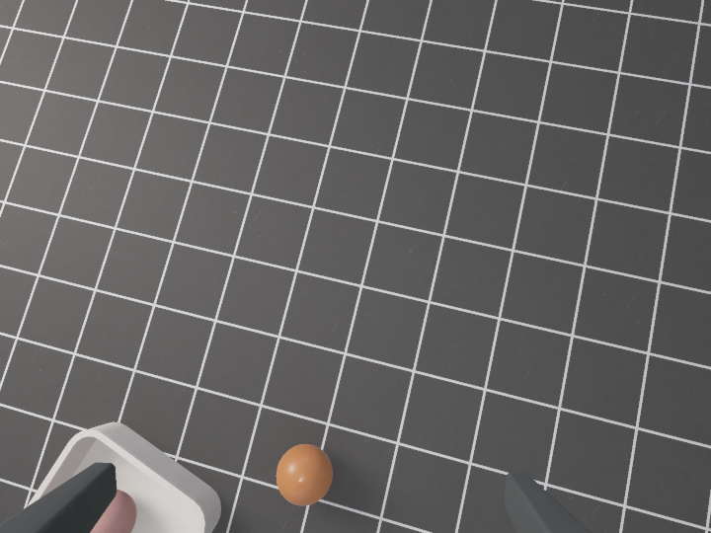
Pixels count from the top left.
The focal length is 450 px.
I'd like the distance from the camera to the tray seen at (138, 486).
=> 36.9 centimetres
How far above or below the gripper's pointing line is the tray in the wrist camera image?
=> Down 16.2 centimetres
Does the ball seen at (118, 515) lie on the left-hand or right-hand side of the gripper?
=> Left
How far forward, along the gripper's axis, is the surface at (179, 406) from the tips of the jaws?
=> 24.0 centimetres
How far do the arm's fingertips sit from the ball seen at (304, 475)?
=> 21.7 centimetres
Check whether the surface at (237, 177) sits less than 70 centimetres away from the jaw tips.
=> Yes
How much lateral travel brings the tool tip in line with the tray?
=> Left 16.6 centimetres
